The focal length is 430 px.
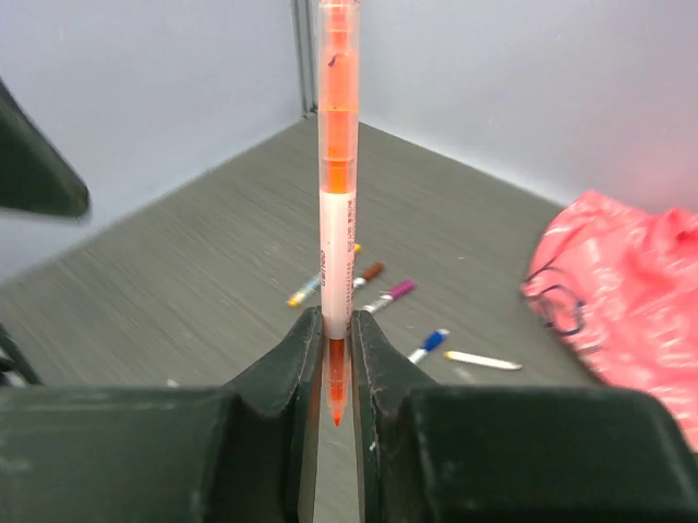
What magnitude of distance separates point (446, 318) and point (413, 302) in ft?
0.156

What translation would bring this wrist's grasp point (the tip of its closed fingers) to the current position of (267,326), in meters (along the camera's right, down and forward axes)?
(-0.094, 0.058, 0.396)

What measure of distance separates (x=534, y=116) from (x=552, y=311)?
32.7cm

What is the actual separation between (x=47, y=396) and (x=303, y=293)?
21.22 inches

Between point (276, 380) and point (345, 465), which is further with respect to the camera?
point (345, 465)

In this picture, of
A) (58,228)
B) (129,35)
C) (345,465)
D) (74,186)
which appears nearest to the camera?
(74,186)

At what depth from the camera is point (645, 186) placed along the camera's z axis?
616mm

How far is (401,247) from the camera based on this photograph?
0.637m

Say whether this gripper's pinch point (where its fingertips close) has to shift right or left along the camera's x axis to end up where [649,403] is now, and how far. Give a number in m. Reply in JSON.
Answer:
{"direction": "right", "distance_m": 0.027}

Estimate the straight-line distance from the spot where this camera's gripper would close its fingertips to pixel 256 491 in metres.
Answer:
0.101

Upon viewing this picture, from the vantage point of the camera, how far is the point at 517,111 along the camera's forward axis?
67.9 centimetres

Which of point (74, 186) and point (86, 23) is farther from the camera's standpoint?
point (86, 23)

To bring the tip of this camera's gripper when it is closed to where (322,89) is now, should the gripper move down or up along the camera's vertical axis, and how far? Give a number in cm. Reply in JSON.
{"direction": "up", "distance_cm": 6.1}

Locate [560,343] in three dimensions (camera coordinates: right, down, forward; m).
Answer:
(0.265, 0.094, 0.519)

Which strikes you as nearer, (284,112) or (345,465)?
(345,465)

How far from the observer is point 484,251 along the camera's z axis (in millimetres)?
631

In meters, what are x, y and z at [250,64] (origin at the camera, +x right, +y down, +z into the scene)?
(-0.177, -0.385, 0.811)

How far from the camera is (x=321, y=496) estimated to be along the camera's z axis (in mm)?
408

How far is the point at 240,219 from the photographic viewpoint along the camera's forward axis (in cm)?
68.7

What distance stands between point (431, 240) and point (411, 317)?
0.150 m

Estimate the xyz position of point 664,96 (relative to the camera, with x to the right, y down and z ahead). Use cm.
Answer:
(41.2, -21.8, 54.3)

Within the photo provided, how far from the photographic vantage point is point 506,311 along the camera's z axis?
555mm

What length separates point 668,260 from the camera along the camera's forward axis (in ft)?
1.668

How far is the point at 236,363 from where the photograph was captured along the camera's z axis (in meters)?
0.510

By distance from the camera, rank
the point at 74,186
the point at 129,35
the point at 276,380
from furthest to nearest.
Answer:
the point at 129,35
the point at 74,186
the point at 276,380

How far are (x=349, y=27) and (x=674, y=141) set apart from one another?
0.649 metres

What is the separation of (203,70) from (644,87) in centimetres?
67.6
